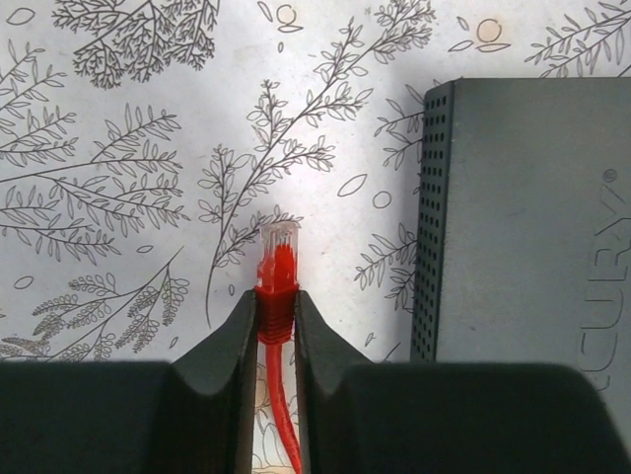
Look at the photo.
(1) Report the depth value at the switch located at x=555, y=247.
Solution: approximately 0.128 m
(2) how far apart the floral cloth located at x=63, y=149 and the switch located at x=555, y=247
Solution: approximately 0.159 m
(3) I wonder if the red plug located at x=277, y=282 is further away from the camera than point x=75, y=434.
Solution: yes
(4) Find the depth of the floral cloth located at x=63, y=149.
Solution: approximately 0.138 m
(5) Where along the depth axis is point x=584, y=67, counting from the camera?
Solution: approximately 0.142 m
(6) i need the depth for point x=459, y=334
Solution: approximately 0.131 m
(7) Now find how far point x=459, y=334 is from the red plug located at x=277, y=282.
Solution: approximately 0.059 m
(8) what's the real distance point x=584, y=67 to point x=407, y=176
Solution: approximately 0.065 m
